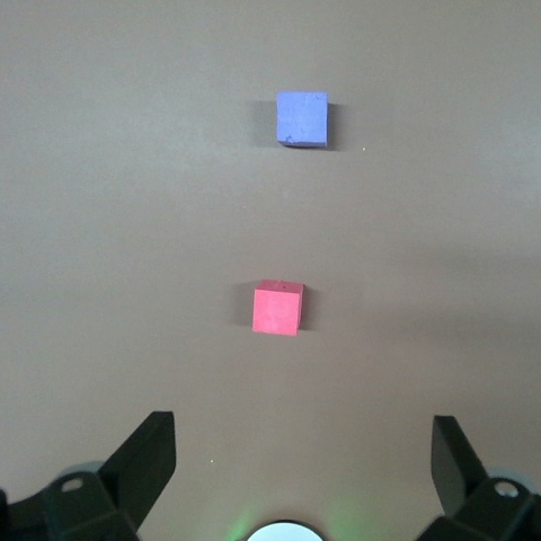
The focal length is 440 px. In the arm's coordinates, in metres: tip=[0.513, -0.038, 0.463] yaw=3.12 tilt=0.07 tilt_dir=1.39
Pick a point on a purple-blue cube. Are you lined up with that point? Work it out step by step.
Purple-blue cube: pixel (302, 120)
Going straight down, the gripper lands at: (328, 267)
Offset right in the picture ~ -0.027 m
Offset up in the picture ~ 0.192 m
Picture right, in the arm's axes = (cos(yaw), sin(yaw)) = (cos(3.12), sin(3.12)) = (-1.000, 0.022)
Picture up, in the arm's axes = (-sin(yaw), cos(yaw)) = (-0.022, -1.000)
Move = offset right * picture right + offset up * picture up = -0.027 * (-1.000, 0.022) + 0.192 * (-0.022, -1.000) = (0.023, -0.193) m
Target = tip + move = (0.513, -0.038) + (0.023, -0.193) = (0.536, -0.231) m
Length of the move = sqrt(0.023**2 + (-0.193)**2) = 0.194 m
Lined up (within 0.02 m)? 0.194 >= 0.02, so no
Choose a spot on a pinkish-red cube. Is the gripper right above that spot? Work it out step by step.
Pinkish-red cube: pixel (276, 307)
Going straight down, the gripper lands at: (328, 267)
Offset right in the picture ~ -0.068 m
Offset up in the picture ~ -0.043 m
Picture right, in the arm's axes = (cos(yaw), sin(yaw)) = (cos(3.12), sin(3.12)) = (-1.000, 0.022)
Picture up, in the arm's axes = (-sin(yaw), cos(yaw)) = (-0.022, -1.000)
Move = offset right * picture right + offset up * picture up = -0.068 * (-1.000, 0.022) + (-0.043) * (-0.022, -1.000) = (0.069, 0.042) m
Target = tip + move = (0.513, -0.038) + (0.069, 0.042) = (0.582, 0.004) m
Length of the move = sqrt(0.069**2 + 0.042**2) = 0.081 m
Lined up (within 0.02 m)? 0.081 >= 0.02, so no
